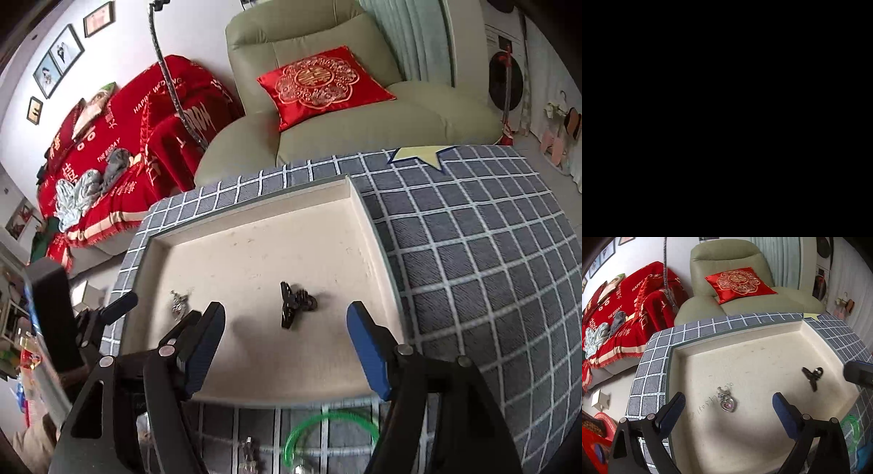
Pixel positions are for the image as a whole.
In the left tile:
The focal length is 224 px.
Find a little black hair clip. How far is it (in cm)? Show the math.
Position in the image: (297, 304)
Edges: (282, 305), (317, 304)
Span in pixels = √((317 - 282)² + (305 - 304)²) = 35 px
True span ≈ 3.1 cm
Distance from the camera = focal length · true span / span in pixels = 224 · 3.1 / 35 = 19.8 cm
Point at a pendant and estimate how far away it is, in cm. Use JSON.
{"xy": [179, 305], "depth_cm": 23.9}
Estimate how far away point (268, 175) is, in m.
0.34
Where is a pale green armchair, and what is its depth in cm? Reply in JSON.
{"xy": [364, 117], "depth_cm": 52.8}
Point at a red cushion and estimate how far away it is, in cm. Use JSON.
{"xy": [324, 84], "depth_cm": 59.9}
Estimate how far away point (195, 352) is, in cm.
7.6
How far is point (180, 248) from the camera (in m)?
0.30
